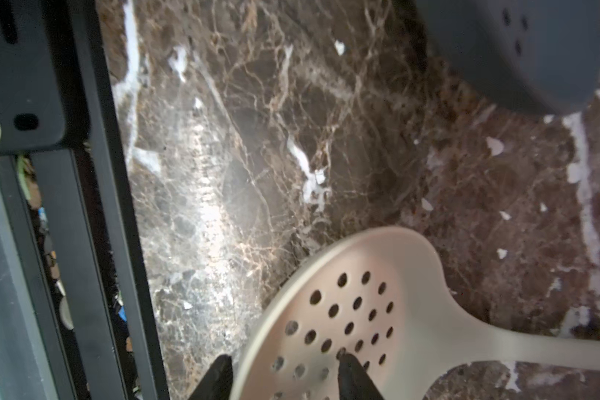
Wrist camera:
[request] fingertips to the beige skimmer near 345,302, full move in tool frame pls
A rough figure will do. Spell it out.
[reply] Twenty-three millimetres to the right / twenty millimetres up / ten millimetres forward
